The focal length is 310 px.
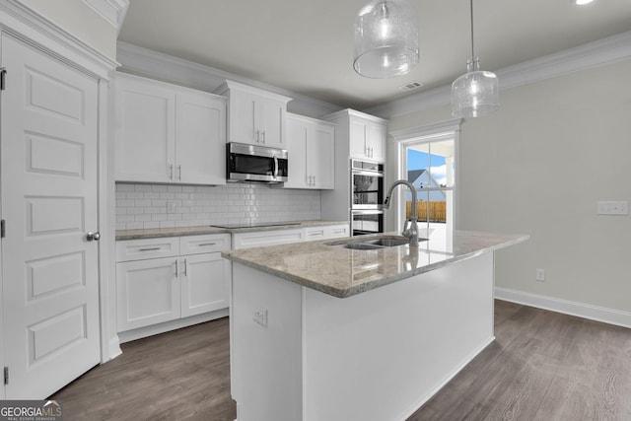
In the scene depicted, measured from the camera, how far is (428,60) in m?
3.26

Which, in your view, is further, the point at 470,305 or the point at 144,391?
the point at 470,305

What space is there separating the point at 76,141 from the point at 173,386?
1.66m

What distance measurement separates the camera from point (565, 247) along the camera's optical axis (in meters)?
3.17

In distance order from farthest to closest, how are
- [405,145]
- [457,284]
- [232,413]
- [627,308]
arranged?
[405,145] → [627,308] → [457,284] → [232,413]

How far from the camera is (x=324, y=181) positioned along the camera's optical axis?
4.35 metres

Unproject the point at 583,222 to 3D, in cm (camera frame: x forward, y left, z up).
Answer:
(306, -267, -12)

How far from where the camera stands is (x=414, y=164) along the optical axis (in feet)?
14.9

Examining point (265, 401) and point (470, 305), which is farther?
point (470, 305)

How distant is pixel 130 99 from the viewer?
8.91 ft

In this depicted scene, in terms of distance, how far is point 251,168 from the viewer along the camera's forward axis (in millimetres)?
3416

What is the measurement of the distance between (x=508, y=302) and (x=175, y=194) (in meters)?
3.93

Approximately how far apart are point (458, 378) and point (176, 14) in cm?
339

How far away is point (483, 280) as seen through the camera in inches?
93.8

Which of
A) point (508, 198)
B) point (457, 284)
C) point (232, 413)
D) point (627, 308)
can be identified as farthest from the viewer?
point (508, 198)

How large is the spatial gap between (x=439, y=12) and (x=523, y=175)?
6.71 feet

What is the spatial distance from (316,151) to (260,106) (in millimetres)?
1045

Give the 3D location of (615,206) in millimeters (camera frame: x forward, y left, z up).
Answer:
(2865, -2804, 37)

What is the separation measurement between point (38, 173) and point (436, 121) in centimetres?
413

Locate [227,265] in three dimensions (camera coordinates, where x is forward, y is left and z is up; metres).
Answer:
(3.01, 0.87, -0.54)

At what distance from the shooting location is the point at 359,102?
4.64m

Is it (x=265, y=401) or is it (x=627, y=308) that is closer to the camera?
(x=265, y=401)

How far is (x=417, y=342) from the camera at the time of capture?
5.52 ft
